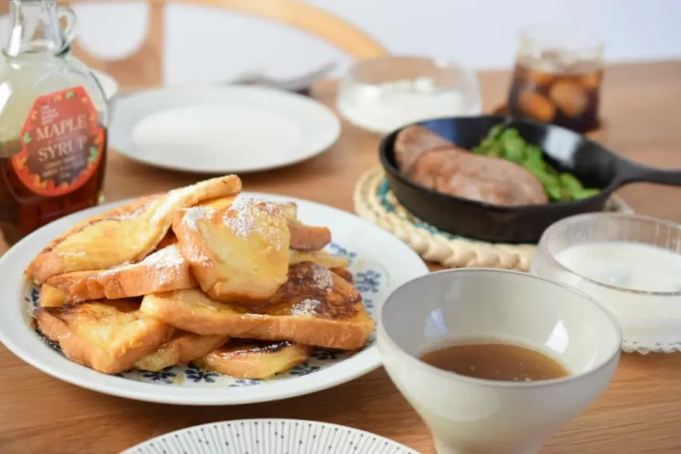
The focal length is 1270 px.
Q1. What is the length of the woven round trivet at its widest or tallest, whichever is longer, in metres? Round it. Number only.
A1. 0.20

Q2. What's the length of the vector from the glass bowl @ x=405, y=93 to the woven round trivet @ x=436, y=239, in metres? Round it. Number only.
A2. 0.30

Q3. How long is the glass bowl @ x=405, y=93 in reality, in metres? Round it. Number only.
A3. 0.13

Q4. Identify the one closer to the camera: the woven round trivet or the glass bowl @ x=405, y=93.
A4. woven round trivet

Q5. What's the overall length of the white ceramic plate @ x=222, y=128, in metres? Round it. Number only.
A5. 0.20

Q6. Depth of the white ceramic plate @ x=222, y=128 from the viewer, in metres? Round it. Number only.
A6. 1.12

